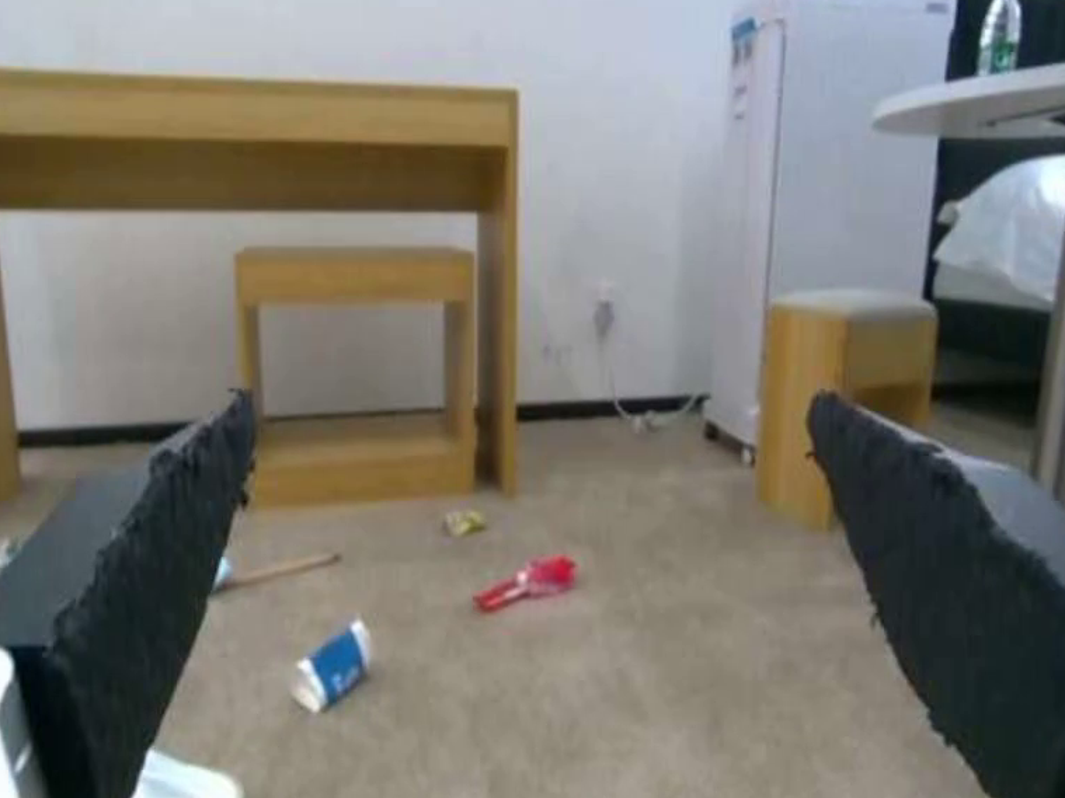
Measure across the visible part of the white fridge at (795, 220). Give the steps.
Actual size: about 61.5 cm
Opposite edges: (718, 212), (927, 236)
Size in pixels = sqrt((927 - 718)^2 + (236 - 212)^2) = 210 px
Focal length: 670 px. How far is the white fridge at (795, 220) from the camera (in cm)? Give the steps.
Distance = focal length * actual size / size in pixels = 670 * 61.5 / 210 = 196.2 cm
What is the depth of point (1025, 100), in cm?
116.6
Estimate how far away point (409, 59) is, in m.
2.22
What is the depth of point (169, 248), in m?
2.15
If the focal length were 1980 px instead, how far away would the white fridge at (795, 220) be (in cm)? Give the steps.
Distance = focal length * actual size / size in pixels = 1980 * 61.5 / 210 = 579.9 cm
